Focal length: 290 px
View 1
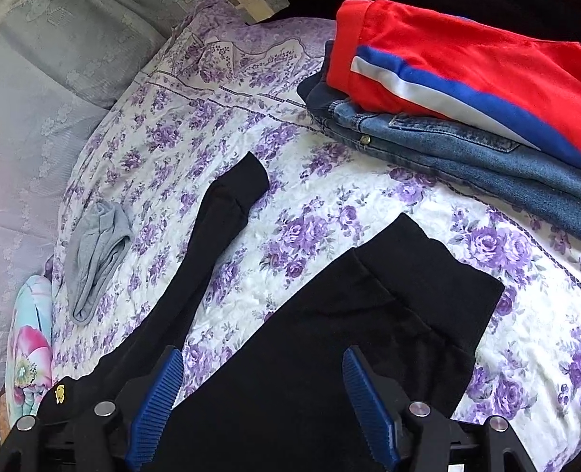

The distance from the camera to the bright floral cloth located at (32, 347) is 19.7 inches.
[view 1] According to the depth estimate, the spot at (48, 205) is 24.9 inches from the camera.
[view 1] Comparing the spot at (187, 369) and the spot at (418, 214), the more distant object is the spot at (187, 369).
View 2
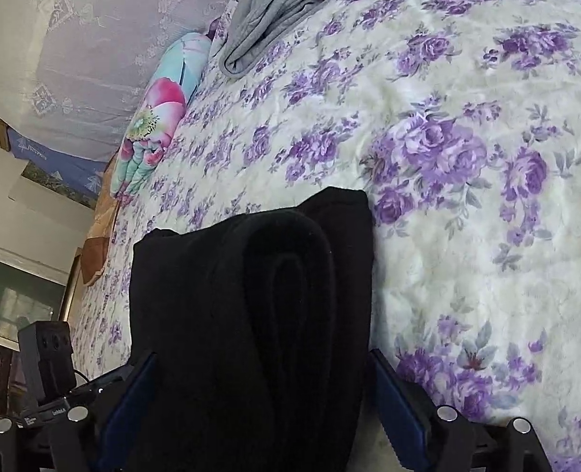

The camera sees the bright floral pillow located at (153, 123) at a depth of 21.9 inches.
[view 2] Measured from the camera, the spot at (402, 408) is 2.7 inches away.
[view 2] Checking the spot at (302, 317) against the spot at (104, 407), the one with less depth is the spot at (104, 407).
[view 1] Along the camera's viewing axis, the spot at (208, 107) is 20.7 inches out.
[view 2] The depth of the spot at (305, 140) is 7.7 inches.
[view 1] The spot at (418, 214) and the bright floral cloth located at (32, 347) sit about 34.2 inches from each other.
